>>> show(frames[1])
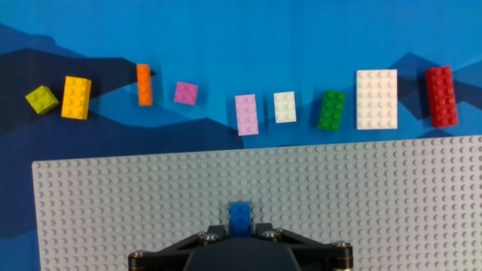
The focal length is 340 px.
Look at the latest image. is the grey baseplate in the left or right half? right
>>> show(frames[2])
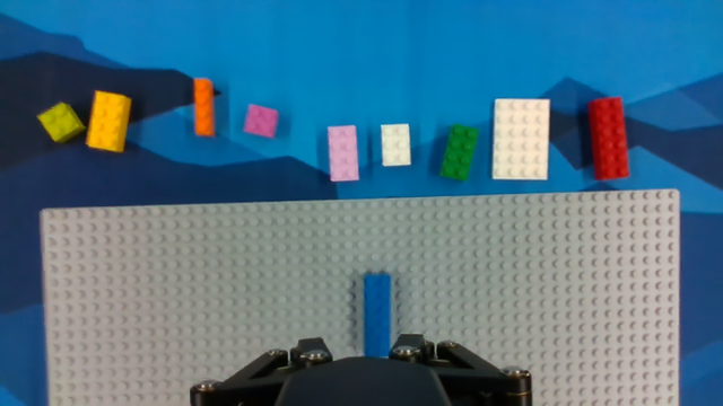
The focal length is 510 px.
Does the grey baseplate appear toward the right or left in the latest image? left
